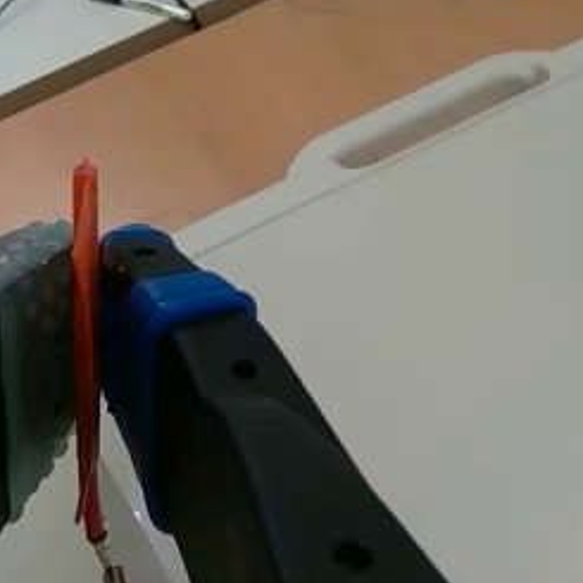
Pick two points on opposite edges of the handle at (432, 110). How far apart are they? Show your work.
Physical size ≈ 12.9 cm
Edges: (289, 178), (546, 58)
Apparent size = √((546 - 289)² + (178 - 58)²) = 284 px
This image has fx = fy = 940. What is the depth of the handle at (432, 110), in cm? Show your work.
Distance = focal length × physical size / apparent size = 940 × 12.9 / 284 = 42.7 cm
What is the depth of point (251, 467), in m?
0.074
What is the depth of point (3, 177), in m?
0.808
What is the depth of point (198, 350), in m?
0.095
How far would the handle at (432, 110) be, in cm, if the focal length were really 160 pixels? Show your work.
Distance = focal length × physical size / apparent size = 160 × 12.9 / 284 = 7.3 cm
